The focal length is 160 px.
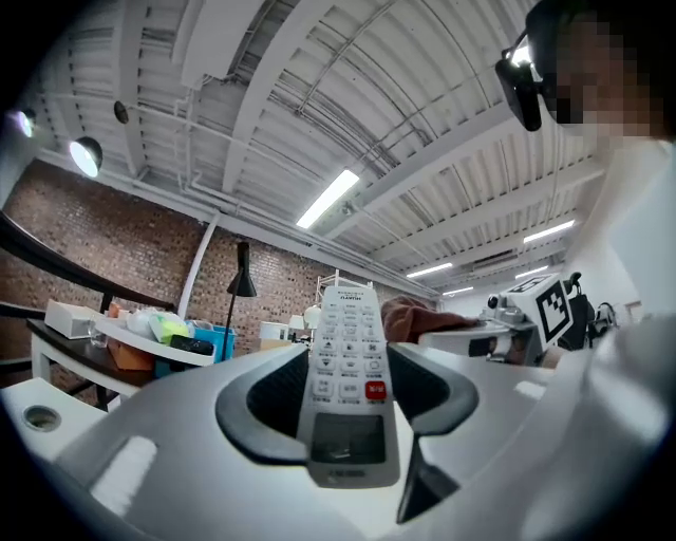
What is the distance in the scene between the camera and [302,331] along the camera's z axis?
2.597 m

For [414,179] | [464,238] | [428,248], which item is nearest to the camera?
[414,179]

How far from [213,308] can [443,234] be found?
4121 mm

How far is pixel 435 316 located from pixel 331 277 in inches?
109.44

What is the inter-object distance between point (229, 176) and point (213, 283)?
5.088 feet

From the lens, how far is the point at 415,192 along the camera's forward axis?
228.1cm

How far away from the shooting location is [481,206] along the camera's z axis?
2211mm

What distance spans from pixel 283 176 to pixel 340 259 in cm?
216.5

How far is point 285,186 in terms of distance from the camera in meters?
2.296

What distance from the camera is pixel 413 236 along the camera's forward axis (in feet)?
10.740

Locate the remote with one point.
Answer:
(345, 370)

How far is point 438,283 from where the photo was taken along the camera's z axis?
497.7 cm

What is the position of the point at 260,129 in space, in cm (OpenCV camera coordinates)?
(-98.6, -166.3, 145.7)

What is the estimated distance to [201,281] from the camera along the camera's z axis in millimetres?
1896

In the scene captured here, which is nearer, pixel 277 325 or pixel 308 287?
pixel 277 325

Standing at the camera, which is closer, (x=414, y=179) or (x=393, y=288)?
(x=414, y=179)

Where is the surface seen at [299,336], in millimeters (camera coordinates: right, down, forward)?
(-716, 1174, 2523)

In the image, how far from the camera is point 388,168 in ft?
6.399
